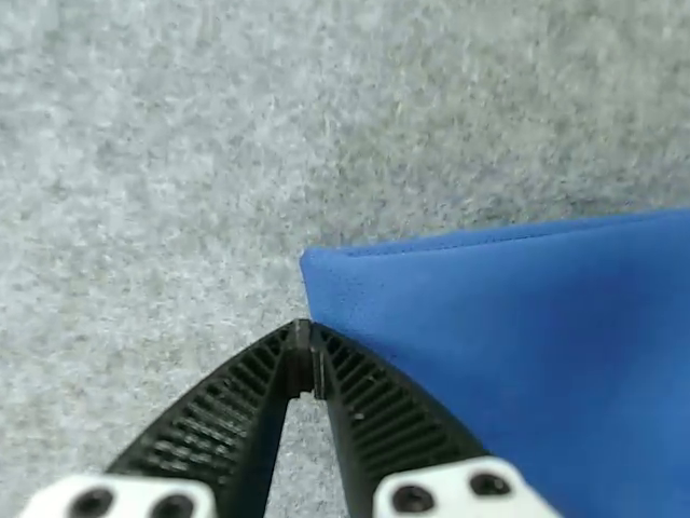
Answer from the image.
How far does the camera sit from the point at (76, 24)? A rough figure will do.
124 millimeters.

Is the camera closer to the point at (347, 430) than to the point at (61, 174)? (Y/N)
Y.

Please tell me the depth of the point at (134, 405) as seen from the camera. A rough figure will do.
152 millimeters.

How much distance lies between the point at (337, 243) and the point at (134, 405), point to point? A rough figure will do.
81 millimeters.

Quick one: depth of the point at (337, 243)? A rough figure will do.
140 millimeters.

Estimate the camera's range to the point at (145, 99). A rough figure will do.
128 millimeters.

